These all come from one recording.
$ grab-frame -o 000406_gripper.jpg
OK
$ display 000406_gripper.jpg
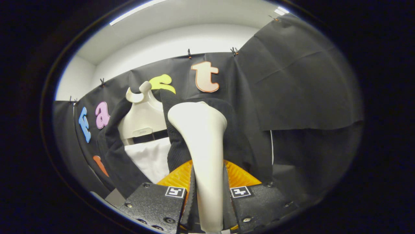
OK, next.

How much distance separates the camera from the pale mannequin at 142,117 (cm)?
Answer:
18.4 cm
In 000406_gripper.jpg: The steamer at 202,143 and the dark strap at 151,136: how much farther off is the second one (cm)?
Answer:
6.1 cm
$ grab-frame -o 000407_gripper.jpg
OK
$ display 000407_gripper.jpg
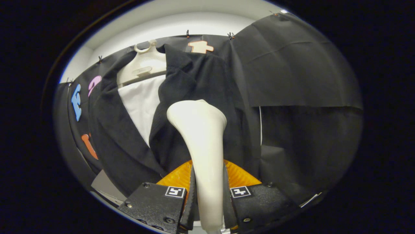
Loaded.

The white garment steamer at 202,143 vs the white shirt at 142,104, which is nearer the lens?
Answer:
The white garment steamer
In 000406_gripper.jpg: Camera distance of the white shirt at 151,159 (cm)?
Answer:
16.0 cm
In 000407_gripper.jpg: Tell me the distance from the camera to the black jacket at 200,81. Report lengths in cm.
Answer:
19.2 cm
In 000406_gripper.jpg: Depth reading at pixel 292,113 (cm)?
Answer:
40.6 cm
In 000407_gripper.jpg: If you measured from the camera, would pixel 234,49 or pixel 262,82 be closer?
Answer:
Pixel 262,82
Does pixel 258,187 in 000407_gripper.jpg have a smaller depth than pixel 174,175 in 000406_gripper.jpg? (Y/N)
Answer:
Y
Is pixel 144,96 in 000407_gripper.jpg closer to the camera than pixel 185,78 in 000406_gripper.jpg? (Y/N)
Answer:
Y
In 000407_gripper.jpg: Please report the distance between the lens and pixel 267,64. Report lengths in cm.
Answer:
47.4 cm
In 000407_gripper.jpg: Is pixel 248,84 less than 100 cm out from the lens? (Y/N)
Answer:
Y
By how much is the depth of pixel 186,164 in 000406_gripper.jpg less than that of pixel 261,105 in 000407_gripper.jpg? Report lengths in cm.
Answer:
49.9 cm
